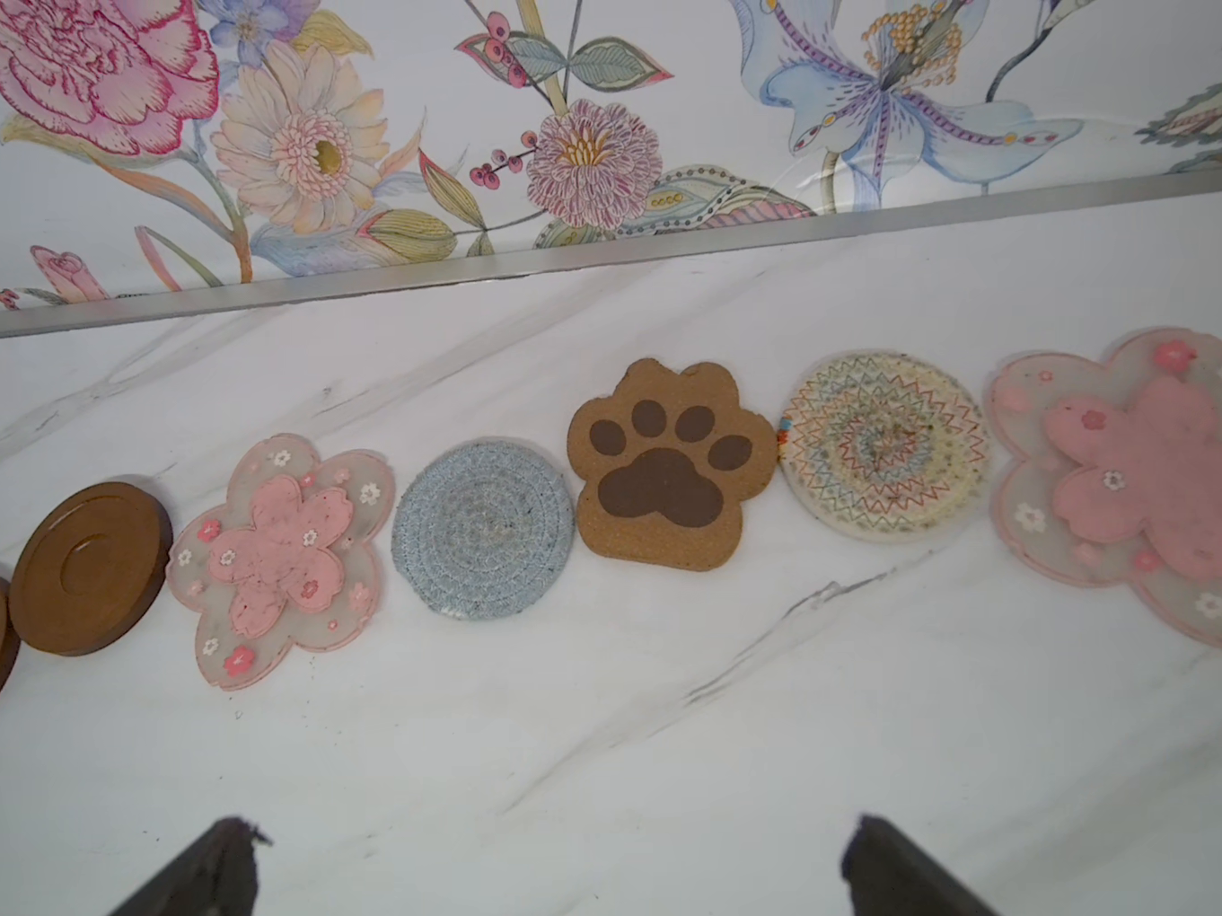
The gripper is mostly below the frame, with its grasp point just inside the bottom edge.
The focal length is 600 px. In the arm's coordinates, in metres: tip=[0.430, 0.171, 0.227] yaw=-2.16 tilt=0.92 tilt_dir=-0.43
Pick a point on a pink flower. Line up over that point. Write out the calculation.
Pink flower: at (285, 558)
Going straight down, the gripper lands at: (631, 825)
Error right in the image ~ -0.203 m
Error up in the image ~ 0.140 m
Image right, in the arm's axes = (cos(yaw), sin(yaw)) = (cos(-2.16), sin(-2.16)) = (-0.556, -0.831)
Image up, in the arm's axes = (-sin(yaw), cos(yaw)) = (0.831, -0.556)
Move = error right * image right + error up * image up = -0.203 * (-0.556, -0.831) + 0.140 * (0.831, -0.556) = (0.229, 0.091) m
Target = tip + move = (0.430, 0.171) + (0.229, 0.091) = (0.659, 0.262) m
Distance to move = sqrt(0.229**2 + 0.091**2) = 0.246 m
Lined up to begin with (within 0.02 m)? 0.246 >= 0.02, so no
